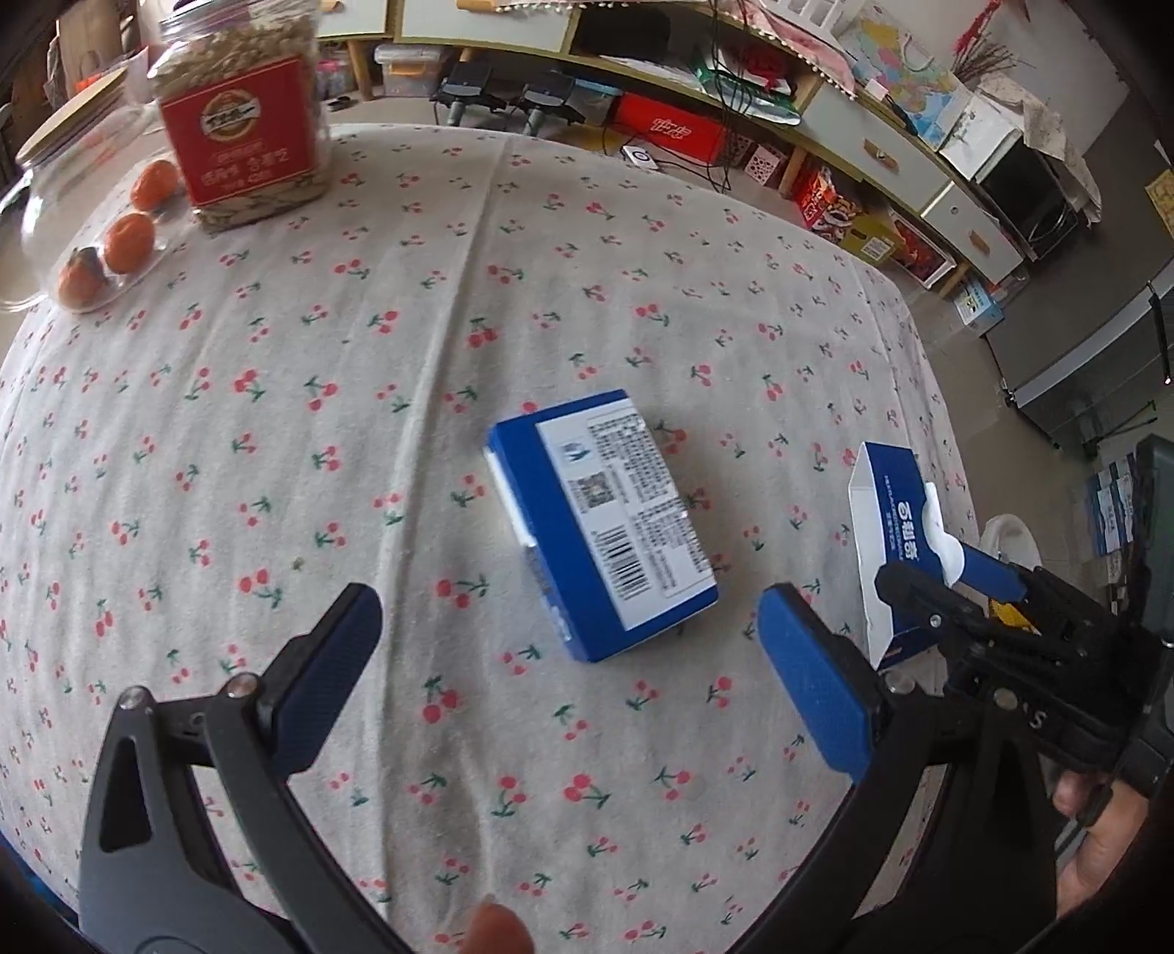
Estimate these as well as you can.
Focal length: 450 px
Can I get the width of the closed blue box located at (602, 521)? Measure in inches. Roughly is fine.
2 inches
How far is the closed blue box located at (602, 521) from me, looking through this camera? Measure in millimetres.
155 millimetres
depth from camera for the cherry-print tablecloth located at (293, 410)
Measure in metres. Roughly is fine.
0.16 metres
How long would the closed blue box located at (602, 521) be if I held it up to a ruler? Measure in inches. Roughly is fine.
4 inches
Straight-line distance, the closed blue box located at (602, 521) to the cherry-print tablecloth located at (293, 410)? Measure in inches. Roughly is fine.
5 inches
